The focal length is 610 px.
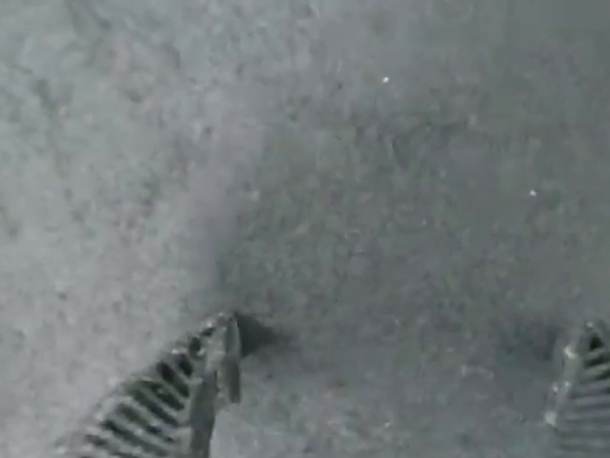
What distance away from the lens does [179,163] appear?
0.366ft

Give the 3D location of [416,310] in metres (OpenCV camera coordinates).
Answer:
(0.021, 0.015, 0.115)

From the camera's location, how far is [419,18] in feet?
0.352

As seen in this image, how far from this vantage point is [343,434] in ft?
0.391

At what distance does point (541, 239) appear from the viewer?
112mm

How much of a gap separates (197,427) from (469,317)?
0.177 feet

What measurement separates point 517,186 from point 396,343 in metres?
0.036

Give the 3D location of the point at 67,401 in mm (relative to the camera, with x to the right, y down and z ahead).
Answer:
(-47, 34, 119)

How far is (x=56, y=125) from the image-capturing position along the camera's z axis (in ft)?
0.363

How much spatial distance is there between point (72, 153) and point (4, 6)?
2.7cm

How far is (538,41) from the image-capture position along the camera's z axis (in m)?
0.108

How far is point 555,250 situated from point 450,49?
4.0 centimetres

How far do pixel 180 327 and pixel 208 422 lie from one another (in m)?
0.025

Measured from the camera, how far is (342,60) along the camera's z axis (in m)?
0.108

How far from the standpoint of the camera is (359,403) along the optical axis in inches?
4.65

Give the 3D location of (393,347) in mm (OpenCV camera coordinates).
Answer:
(17, 22, 116)

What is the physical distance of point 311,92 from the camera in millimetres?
109

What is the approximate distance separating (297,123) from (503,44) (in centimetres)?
3.8
